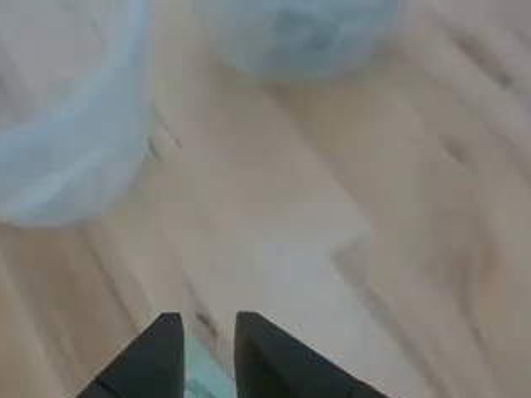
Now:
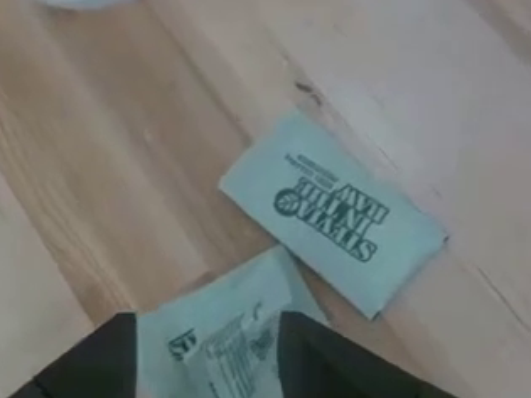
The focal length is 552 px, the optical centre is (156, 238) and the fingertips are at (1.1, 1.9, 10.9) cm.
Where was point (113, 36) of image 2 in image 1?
[50, 253]
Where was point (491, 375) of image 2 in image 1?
out of view
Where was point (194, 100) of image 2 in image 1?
[109, 317]
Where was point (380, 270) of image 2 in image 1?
out of view
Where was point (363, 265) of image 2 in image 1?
out of view
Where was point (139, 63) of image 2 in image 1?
[67, 278]
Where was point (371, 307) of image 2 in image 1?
out of view
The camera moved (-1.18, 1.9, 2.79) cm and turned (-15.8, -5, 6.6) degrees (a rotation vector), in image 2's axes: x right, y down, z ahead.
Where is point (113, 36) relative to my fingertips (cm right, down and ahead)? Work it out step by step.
Same point in image 1: (50, 253)
Lens distortion: small
Without the rotation = (50, 253) rotated by (15.8, 5, -6.6) degrees = (91, 109)
Disparity in y = 109 - 36 = 73 px
Pixels from centre = 109 - 238 = -129 px
Depth = (focal length * move down - pixels from centre * move ahead) / disparity = (552 * 1.9 - (-129) * 2.79) / 73 = (1048.8 - (-359.91)) / 73 = 1408.71 / 73 = 19.3 cm
Right of the camera = (x - centre x) * depth / focal length = (113 - 156) * 19.3 / 552 = -1.5 cm
Down from the camera = (y - centre y) * depth / focal length = (36 - 238) * 19.3 / 552 = -7.1 cm
From the fingertips = (right, down, depth) - fingertips = (-1.5, -7.1, 19.3) - (1.1, 1.9, 10.9) = (-2.6, -9.0, 8.4) cm
Between the fingers? no
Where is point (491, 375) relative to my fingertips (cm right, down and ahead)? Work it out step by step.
Same point in image 1: out of view, so can't triangulate
Depth by eye: about 15.6 cm
Right of the camera = (x - centre x) * depth / focal length = (491 - 156) * 15.6 / 552 = 9.5 cm
Down from the camera = (y - centre y) * depth / focal length = (375 - 238) * 15.6 / 552 = 3.9 cm
From the fingertips = (right, down, depth) - fingertips = (9.5, 3.9, 15.6) - (1.1, 1.9, 10.9) = (8.4, 2.0, 4.7) cm
Between the fingers? no
